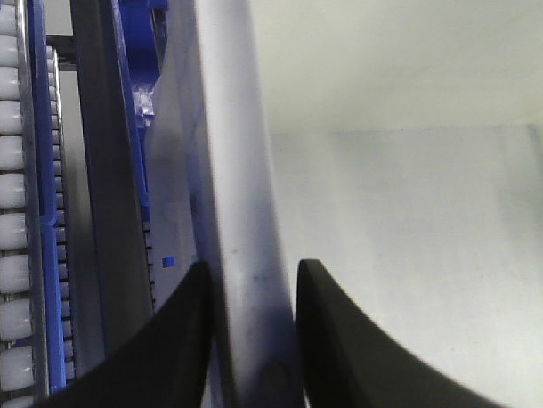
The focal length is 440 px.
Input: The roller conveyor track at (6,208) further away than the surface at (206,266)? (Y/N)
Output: Y.
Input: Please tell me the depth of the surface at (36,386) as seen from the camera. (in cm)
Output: 32.5 cm.
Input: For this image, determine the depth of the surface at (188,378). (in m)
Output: 0.078 m.
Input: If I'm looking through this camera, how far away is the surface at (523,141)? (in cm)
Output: 40.7 cm.
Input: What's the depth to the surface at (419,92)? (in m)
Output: 0.290 m.
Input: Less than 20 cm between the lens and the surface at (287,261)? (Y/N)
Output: N.
